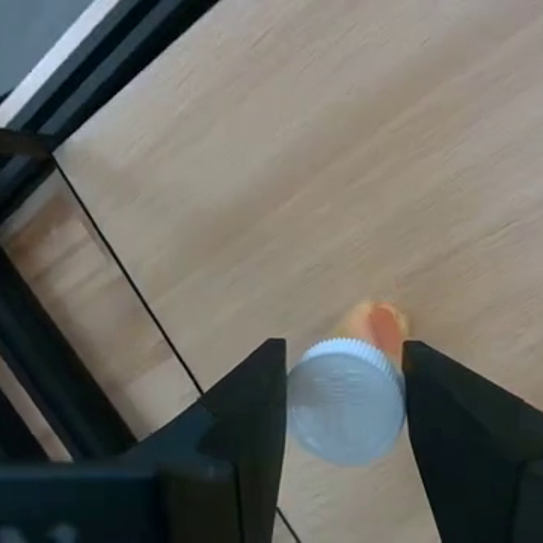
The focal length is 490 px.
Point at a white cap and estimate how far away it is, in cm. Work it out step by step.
Location: (346, 383)
Edges: (345, 338), (345, 463)
Size in the image = 463 - 338 = 125 px
True size ~ 2.7 cm
Distance from the camera = focal length * true size / size in the image = 490 * 2.7 / 125 = 10.6 cm
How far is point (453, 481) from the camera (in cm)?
7.8
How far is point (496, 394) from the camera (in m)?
0.077
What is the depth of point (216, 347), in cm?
17.5
